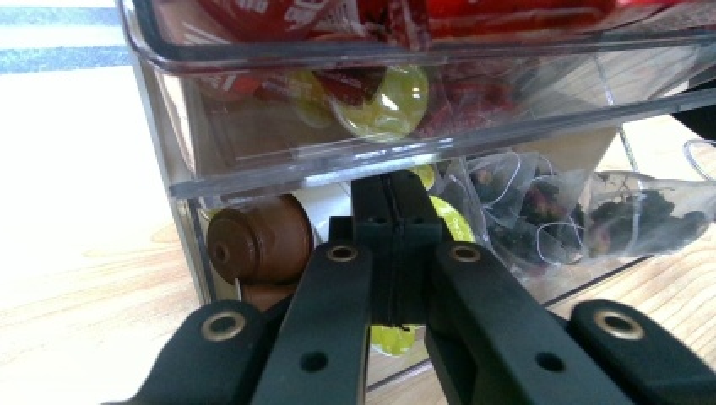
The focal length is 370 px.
Question: Is the surface at (265,358) nearer the camera than the surface at (152,299) is? Answer yes or no.
Answer: yes

Question: Find the distance between the surface at (542,348) and the camera. In centimeters, please. Number only.
Answer: 5.3

Question: How far does the surface at (265,358) sit from the surface at (542,348) (centimeters)? Number only.
Answer: 4.3

